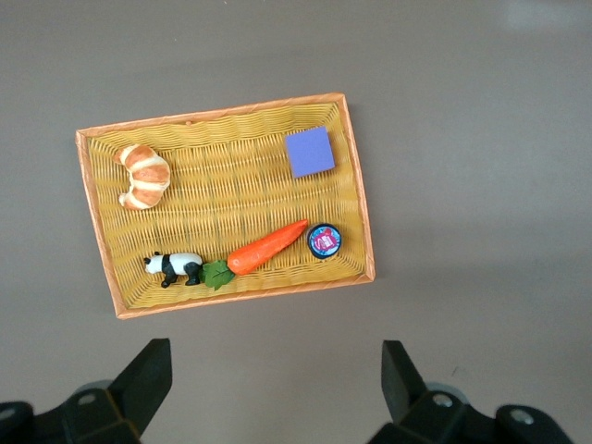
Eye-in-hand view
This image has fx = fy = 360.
Query: Which horizontal direction must the croissant near 149,170 itself travel to be centred in the picture?
a. left
b. right
Result: b
Query: Does the basket near 233,191 have a width above 70 cm?
a. No
b. Yes
Result: a
